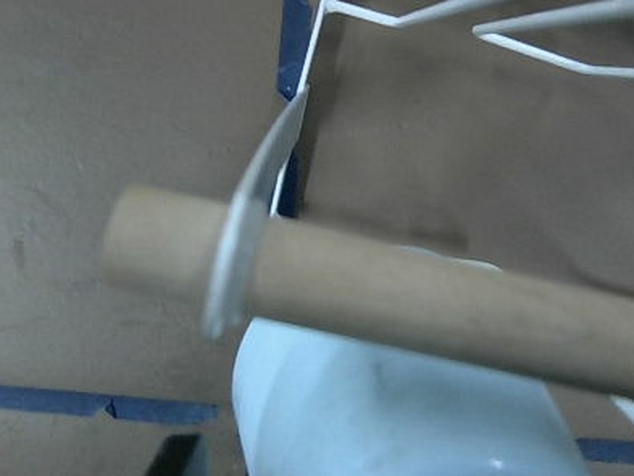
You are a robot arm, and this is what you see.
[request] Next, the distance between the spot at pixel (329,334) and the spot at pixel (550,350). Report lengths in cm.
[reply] 2.8
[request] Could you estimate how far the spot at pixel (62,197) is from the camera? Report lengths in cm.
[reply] 27.5
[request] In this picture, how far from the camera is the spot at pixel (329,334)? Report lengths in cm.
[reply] 9.6
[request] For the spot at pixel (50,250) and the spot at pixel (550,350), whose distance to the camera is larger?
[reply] spot at pixel (50,250)
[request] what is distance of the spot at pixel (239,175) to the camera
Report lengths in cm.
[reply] 26.8
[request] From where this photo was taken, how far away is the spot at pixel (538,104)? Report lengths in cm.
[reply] 25.4
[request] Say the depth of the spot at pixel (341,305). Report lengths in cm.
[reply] 9.2
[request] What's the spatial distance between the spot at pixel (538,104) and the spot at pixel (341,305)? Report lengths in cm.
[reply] 18.6
